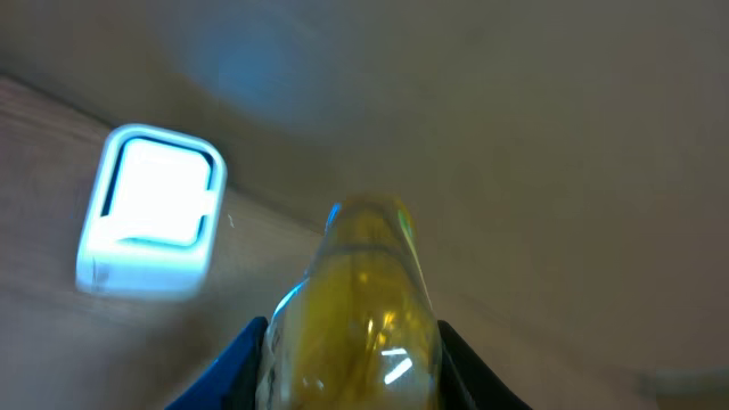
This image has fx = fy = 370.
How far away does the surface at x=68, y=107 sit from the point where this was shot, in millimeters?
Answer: 357 mm
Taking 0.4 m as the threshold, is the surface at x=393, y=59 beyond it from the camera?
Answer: No
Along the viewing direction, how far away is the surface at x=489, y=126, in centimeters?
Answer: 29.3 cm
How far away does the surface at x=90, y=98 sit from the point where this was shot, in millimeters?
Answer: 360 mm
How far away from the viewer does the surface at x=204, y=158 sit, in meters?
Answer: 0.313 m
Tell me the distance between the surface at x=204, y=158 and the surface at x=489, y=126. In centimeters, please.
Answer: 23.7 cm
